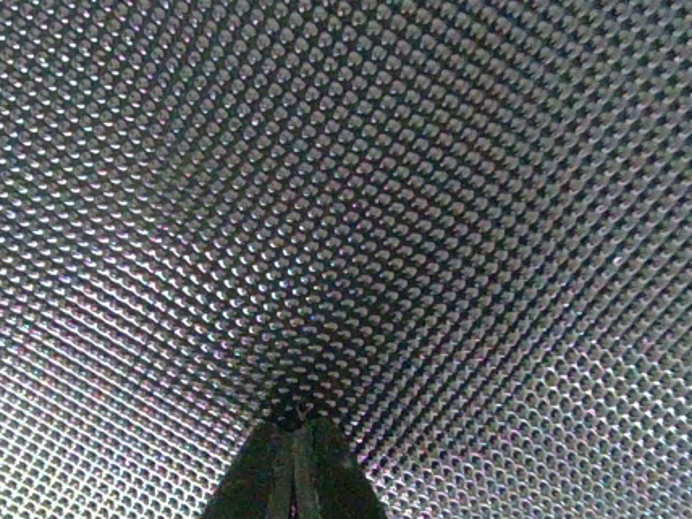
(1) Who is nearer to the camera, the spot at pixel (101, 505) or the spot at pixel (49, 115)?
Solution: spot at pixel (49, 115)
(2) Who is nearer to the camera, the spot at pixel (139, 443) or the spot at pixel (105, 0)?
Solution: spot at pixel (105, 0)
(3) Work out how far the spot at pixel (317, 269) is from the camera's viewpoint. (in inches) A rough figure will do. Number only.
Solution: 4
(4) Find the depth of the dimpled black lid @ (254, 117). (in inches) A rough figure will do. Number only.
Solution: 3
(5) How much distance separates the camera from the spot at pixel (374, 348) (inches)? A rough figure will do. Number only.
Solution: 4
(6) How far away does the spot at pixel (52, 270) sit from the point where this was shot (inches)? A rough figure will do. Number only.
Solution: 4
